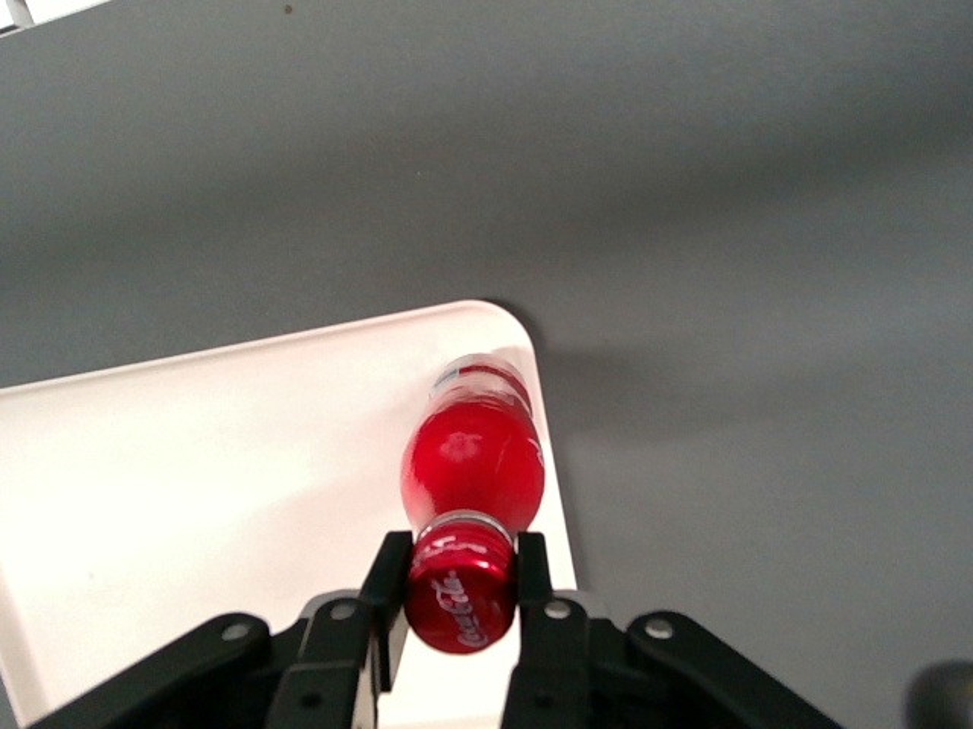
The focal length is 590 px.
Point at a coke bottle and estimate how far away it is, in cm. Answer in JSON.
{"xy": [472, 459], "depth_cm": 16.6}
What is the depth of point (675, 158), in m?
0.307
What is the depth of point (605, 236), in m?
0.316
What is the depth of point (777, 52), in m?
0.296
